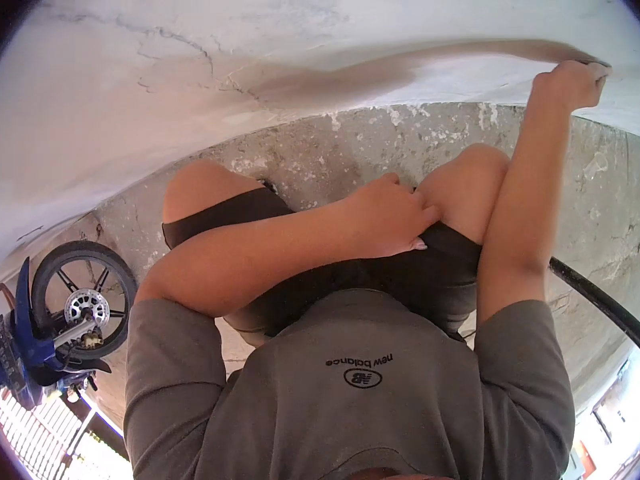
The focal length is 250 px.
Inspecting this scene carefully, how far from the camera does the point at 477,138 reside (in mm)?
584

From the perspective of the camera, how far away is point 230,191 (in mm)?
272

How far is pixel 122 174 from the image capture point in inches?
22.66

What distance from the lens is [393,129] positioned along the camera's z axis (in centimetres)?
59.4

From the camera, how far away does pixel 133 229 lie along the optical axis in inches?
28.26

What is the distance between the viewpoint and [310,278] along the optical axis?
1.385ft

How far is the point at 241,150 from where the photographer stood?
62.4cm

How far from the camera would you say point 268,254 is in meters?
0.23
